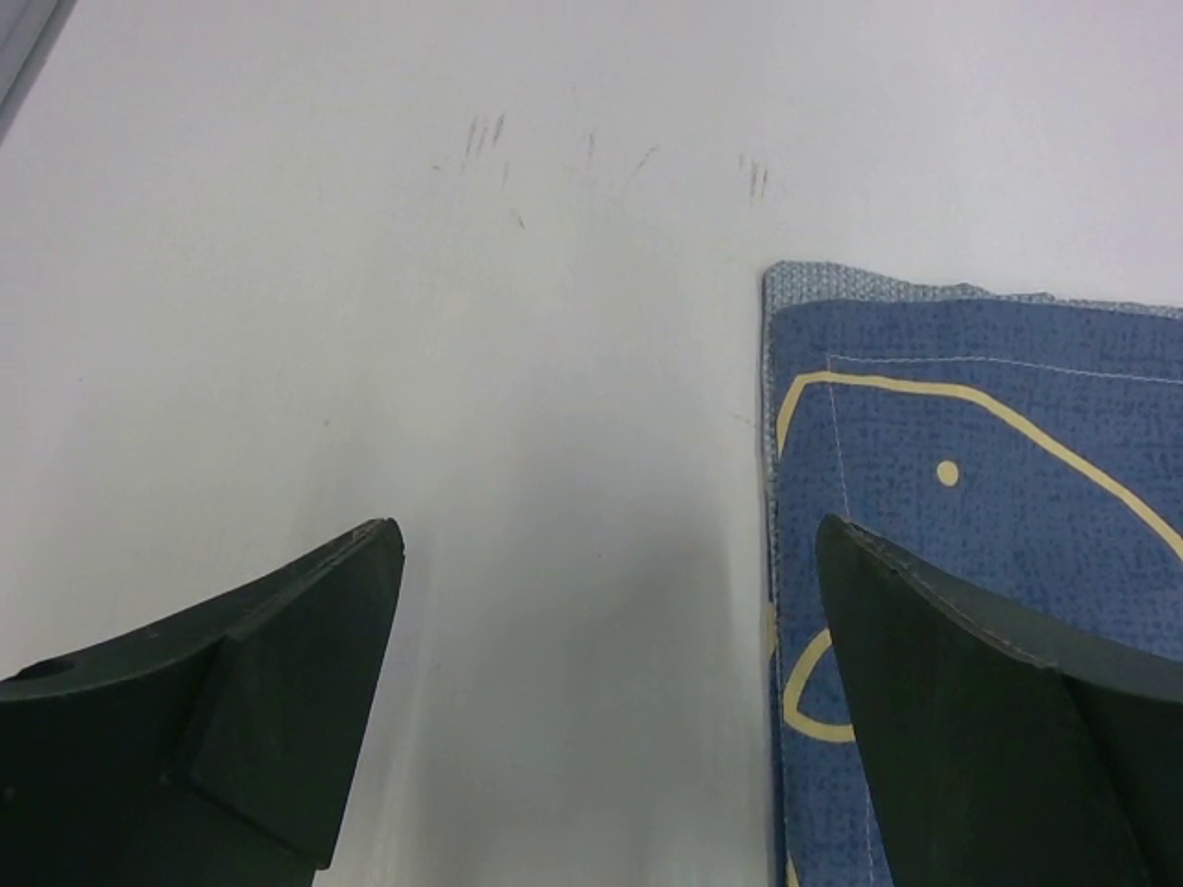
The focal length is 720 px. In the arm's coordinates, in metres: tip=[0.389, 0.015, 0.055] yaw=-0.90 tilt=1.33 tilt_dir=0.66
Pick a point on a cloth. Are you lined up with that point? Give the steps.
Cloth: pixel (995, 433)
Where the gripper would land if lowered vertically: (605, 588)
Offset right in the picture ≈ 0.108 m
Offset up in the picture ≈ 0.042 m
Picture right, in the arm's axes = (cos(yaw), sin(yaw)) = (cos(-0.90), sin(-0.90)) = (0.622, -0.783)
Picture up, in the arm's axes = (-sin(yaw), cos(yaw)) = (0.783, 0.622)
Move = offset right × picture right + offset up × picture up = 0.108 × (0.622, -0.783) + 0.042 × (0.783, 0.622) = (0.100, -0.058) m
Target = tip + move = (0.389, 0.015) + (0.100, -0.058) = (0.489, -0.043) m
Distance to move = √(0.100² + (-0.058)²) = 0.116 m
Lined up (within 0.02 m)? 0.116 ≥ 0.02, so no
